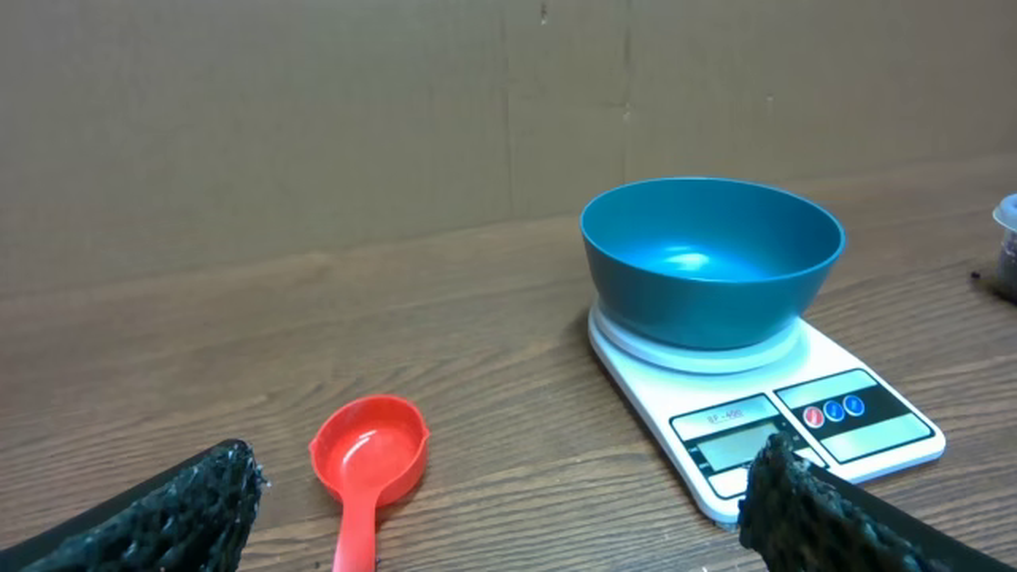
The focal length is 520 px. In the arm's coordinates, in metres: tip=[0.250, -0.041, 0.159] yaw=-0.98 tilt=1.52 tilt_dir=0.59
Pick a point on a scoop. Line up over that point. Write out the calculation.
Scoop: at (369, 444)
Where the gripper would land: below the image
Gap right in the image ≈ -0.093 m
Gap up in the image ≈ 0.160 m
Image right, in the arm's axes = (cos(yaw), sin(yaw)) = (cos(-0.98), sin(-0.98)) = (0.557, -0.830)
Image up, in the arm's axes = (-sin(yaw), cos(yaw)) = (0.830, 0.557)
Move = gap right × image right + gap up × image up = -0.093 × (0.557, -0.830) + 0.160 × (0.830, 0.557) = (0.081, 0.166) m
New position = tip + move = (0.250, -0.041) + (0.081, 0.166) = (0.331, 0.125) m
Length of the move = √(0.081² + 0.166²) = 0.185 m
Lined up before moving (within 0.02 m)? 0.185 ≥ 0.02, so no
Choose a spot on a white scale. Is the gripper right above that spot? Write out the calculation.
White scale: at (715, 399)
Where the gripper would land: below the image
Gap right in the image ≈ 0.119 m
Gap up in the image ≈ 0.174 m
Image right, in the arm's axes = (cos(yaw), sin(yaw)) = (cos(-0.98), sin(-0.98)) = (0.557, -0.830)
Image up, in the arm's axes = (-sin(yaw), cos(yaw)) = (0.830, 0.557)
Move = gap right × image right + gap up × image up = 0.119 × (0.557, -0.830) + 0.174 × (0.830, 0.557) = (0.211, -0.002) m
New position = tip + move = (0.250, -0.041) + (0.211, -0.002) = (0.461, -0.043) m
Length of the move = √(0.211² + (-0.002)²) = 0.211 m
Lined up (within 0.02 m)? 0.211 ≥ 0.02, so no
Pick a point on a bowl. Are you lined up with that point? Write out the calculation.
Bowl: at (715, 251)
Where the gripper would land: below the image
Gap right in the image ≈ 0.161 m
Gap up in the image ≈ 0.312 m
Image right, in the arm's axes = (cos(yaw), sin(yaw)) = (cos(-0.98), sin(-0.98)) = (0.557, -0.830)
Image up, in the arm's axes = (-sin(yaw), cos(yaw)) = (0.830, 0.557)
Move = gap right × image right + gap up × image up = 0.161 × (0.557, -0.830) + 0.312 × (0.830, 0.557) = (0.349, 0.040) m
New position = tip + move = (0.250, -0.041) + (0.349, 0.040) = (0.599, -0.001) m
Length of the move = √(0.349² + 0.040²) = 0.351 m
Lined up (within 0.02 m)? 0.351 ≥ 0.02, so no
